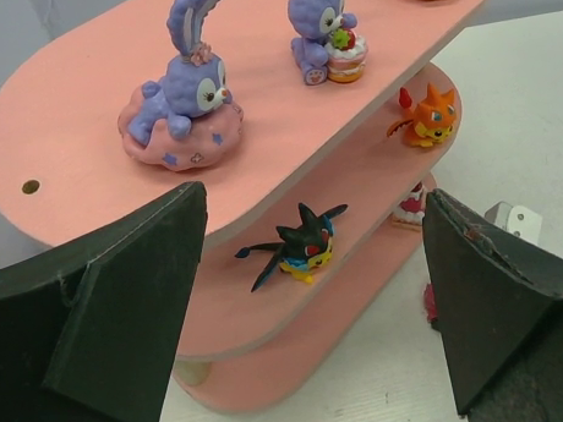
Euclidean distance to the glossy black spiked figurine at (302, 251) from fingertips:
8 inches.
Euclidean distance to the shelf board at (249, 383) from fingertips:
16 inches.
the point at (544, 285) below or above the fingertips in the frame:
Below.
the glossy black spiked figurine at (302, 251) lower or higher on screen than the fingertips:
Lower.
